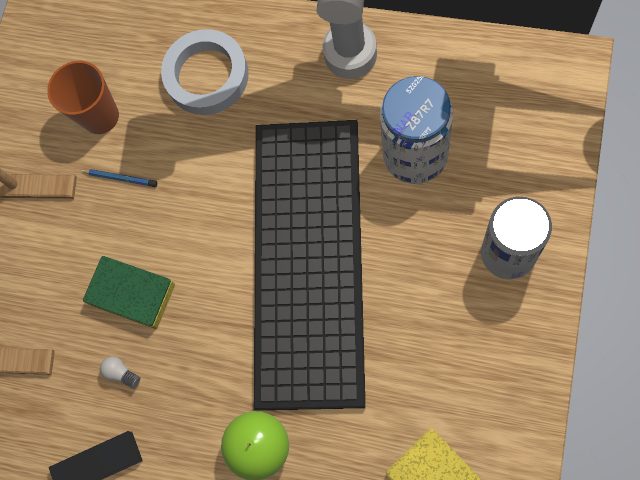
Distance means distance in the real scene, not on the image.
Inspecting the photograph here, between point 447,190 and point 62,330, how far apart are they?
1.660 feet

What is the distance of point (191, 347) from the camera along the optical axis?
1.049 m

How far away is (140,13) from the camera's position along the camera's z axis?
118.0cm

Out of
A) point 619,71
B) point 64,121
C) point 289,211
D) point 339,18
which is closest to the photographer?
point 339,18

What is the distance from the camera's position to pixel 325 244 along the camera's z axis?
104.9cm

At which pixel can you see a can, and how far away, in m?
(515,237), 0.921 m

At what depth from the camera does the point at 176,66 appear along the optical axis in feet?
3.720

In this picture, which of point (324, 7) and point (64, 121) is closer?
point (324, 7)

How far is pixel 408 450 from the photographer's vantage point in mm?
960

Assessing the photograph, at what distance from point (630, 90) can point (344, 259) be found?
1147mm

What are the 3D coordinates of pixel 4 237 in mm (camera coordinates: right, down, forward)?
(-405, -3, 1112)

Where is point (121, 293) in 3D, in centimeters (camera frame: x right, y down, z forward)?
(-24.0, 6.5, 104.8)

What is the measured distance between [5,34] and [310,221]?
51.3 cm

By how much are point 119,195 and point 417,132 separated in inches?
16.01

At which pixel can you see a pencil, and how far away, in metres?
(121, 177), 1.109 metres

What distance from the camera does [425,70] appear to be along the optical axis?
3.661 ft

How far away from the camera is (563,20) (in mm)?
1432

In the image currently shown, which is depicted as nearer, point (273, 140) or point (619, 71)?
point (273, 140)

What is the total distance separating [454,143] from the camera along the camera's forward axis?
1.085 meters
